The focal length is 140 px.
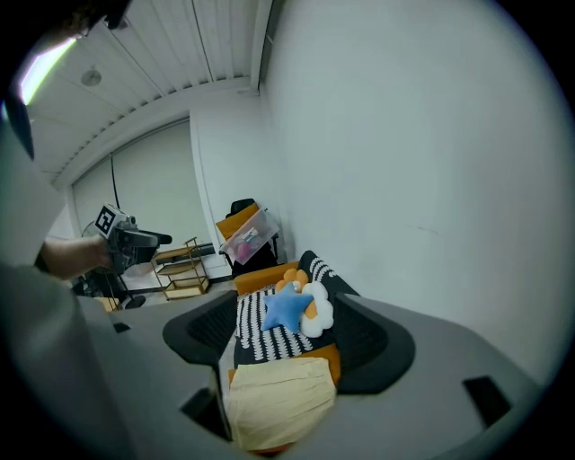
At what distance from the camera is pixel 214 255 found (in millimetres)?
1835

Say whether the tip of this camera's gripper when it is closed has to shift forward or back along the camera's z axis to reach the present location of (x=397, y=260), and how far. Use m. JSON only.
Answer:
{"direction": "forward", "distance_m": 0.241}

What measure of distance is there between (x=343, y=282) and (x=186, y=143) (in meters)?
2.490

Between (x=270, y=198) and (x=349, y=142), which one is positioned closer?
(x=349, y=142)

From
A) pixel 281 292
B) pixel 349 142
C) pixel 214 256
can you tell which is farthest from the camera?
pixel 214 256

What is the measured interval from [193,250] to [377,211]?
219.6 cm

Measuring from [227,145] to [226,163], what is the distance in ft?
0.872

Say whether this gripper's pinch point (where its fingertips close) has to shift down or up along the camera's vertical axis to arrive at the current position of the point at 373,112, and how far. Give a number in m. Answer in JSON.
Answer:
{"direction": "up", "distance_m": 0.406}

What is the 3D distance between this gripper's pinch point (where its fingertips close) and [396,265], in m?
0.439

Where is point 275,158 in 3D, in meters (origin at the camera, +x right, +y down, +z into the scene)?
(-0.158, -0.923, 1.724)

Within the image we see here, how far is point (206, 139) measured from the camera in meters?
1.495

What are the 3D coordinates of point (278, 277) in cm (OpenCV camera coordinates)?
(-7.7, 44.2, 112.6)

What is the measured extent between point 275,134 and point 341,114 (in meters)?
1.318

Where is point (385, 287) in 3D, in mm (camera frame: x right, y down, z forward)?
(359, 221, 402)

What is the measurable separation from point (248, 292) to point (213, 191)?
1.356 metres

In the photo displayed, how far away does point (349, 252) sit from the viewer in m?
0.604

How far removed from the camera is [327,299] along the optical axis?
0.686 meters

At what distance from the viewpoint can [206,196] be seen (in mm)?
1652

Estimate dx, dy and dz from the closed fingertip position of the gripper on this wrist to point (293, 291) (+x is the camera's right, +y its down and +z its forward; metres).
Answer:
(0.050, 0.387, 0.749)

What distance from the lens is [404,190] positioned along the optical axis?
11.48 inches

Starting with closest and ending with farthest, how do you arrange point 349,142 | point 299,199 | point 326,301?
point 349,142 < point 326,301 < point 299,199

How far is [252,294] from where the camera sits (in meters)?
1.067

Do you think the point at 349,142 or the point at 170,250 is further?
the point at 170,250

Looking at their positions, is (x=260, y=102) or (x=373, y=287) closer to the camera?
(x=373, y=287)

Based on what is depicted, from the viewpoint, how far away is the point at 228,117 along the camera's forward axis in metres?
1.489

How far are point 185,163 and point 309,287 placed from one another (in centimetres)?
219.8

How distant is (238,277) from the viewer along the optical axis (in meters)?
1.092
